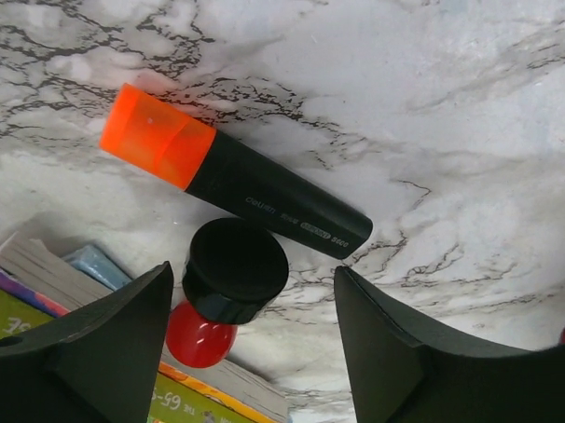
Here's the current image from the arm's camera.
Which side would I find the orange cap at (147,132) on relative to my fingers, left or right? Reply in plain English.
Horizontally, the orange cap at (147,132) is offset from the gripper to the left.

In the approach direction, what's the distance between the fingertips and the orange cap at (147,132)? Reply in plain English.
Depth-wise, along the approach, the orange cap at (147,132) lies in front of the fingers by 0.017 m.

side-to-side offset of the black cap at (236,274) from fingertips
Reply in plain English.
I need to move sideways to line up with the black cap at (236,274), and the move is 0.006 m to the left.

